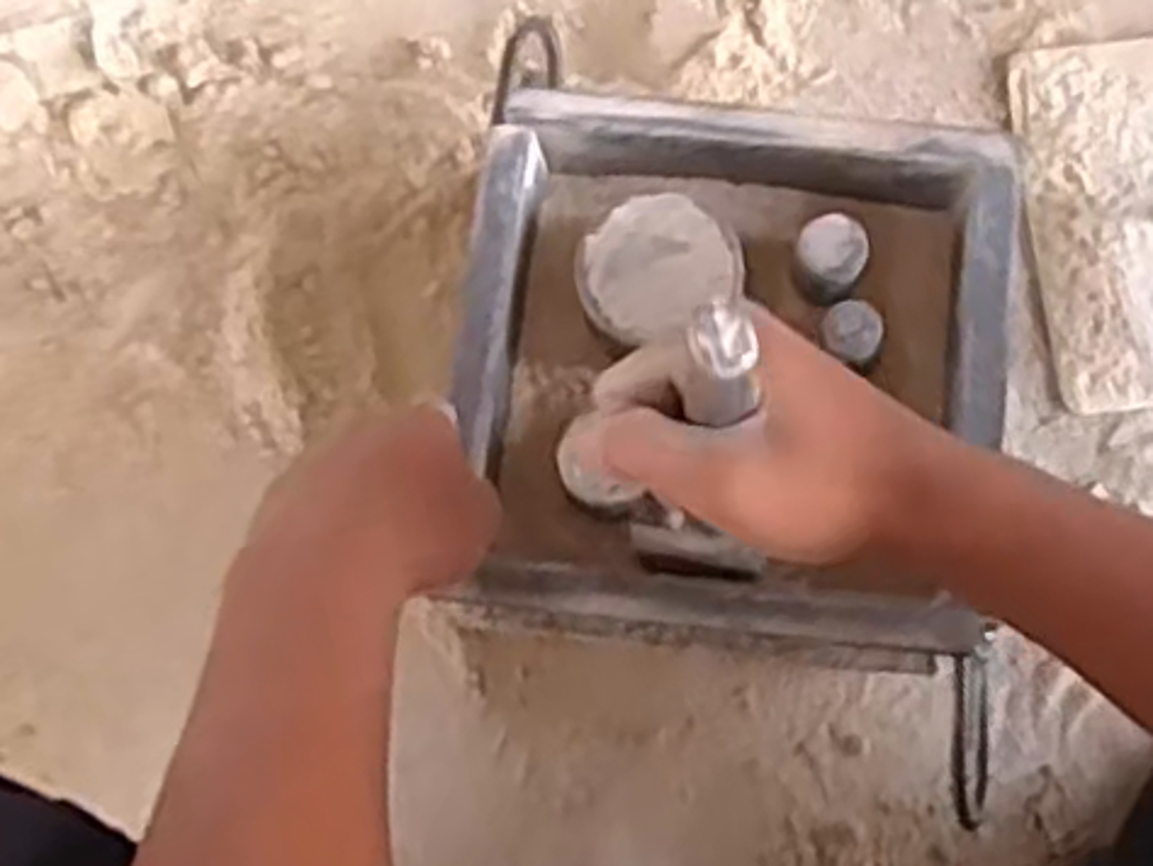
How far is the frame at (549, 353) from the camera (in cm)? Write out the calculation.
Endpoints: (970, 130), (970, 830)
Real size ≈ 33.4 cm
Size in pixels = 830 - 130 = 700 px
Focal length ≈ 1460 px
Distance from the camera = focal length × real size / size in pixels = 1460 × 33.4 / 700 = 69.7 cm
